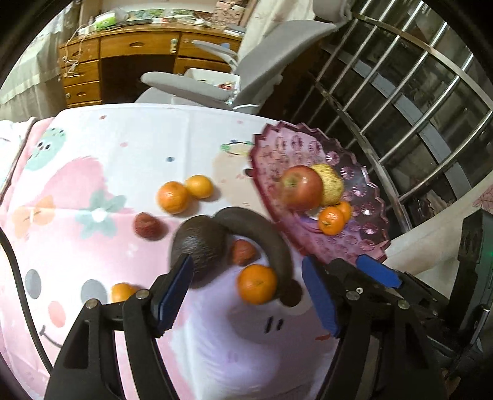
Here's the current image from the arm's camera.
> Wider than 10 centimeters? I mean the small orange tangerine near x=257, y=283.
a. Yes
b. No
b.
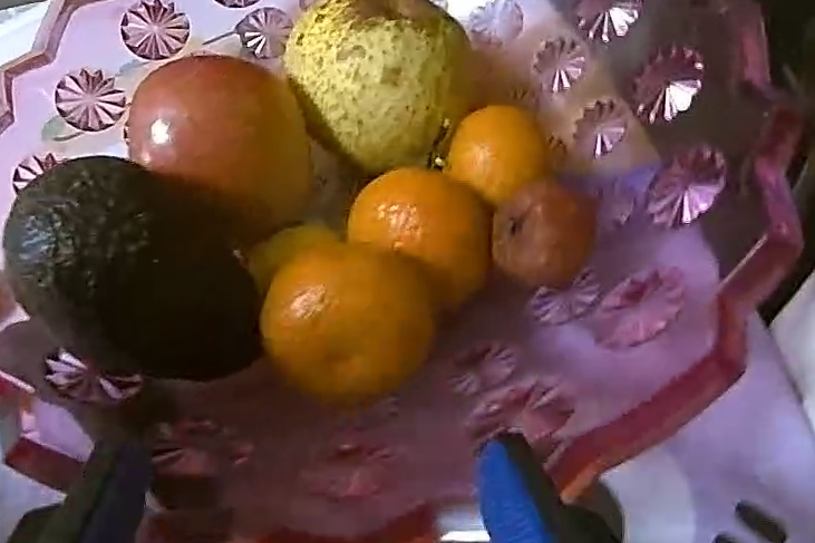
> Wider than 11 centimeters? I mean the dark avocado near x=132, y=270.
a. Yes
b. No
b.
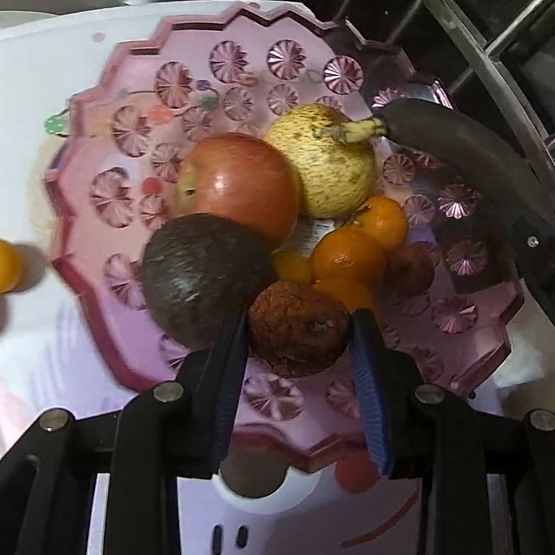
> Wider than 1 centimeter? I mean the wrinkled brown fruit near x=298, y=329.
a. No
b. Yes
b.
